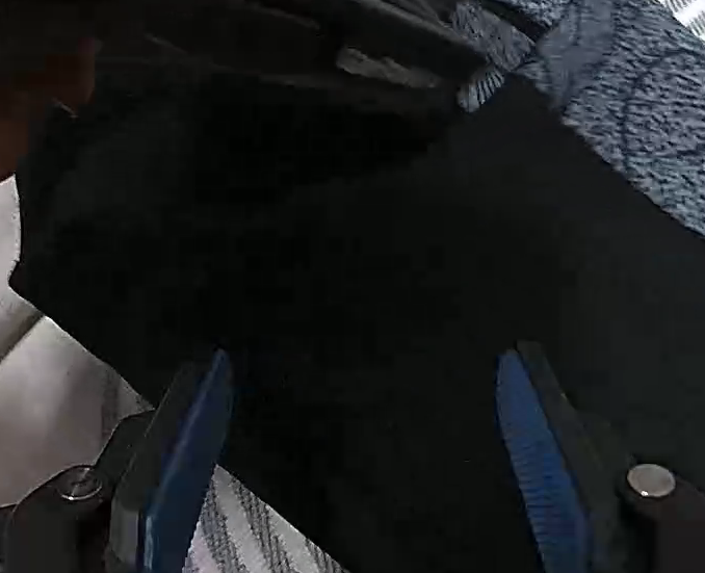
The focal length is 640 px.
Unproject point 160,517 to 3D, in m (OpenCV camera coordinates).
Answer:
(-0.025, 0.031, 0.078)

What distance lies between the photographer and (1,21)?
6.3cm

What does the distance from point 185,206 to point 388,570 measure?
11.3 centimetres

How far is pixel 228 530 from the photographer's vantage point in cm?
16.6

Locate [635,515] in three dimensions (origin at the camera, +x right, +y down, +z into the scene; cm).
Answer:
(3.5, 3.0, 7.2)

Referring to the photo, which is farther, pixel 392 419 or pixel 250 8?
pixel 392 419

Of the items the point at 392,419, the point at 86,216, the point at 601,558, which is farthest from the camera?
the point at 86,216

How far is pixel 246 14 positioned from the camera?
76mm

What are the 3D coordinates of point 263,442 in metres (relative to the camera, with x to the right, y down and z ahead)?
(-0.023, 0.041, 0.162)

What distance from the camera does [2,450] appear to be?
0.668 ft

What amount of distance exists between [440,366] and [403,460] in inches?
0.97

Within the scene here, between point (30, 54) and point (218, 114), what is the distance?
0.12 metres

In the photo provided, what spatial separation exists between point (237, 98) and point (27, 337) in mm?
116

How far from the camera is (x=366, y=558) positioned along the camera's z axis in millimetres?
152

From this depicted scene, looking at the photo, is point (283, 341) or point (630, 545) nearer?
point (630, 545)

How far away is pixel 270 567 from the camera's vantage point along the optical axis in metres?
0.16

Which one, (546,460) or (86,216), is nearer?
(546,460)

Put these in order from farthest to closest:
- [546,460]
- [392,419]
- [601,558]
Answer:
1. [392,419]
2. [546,460]
3. [601,558]

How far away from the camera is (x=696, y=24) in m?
0.20

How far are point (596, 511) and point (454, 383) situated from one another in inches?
3.17

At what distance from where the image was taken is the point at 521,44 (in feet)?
0.58

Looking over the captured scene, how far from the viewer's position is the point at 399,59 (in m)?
0.10

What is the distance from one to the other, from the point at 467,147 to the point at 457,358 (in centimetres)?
5.8
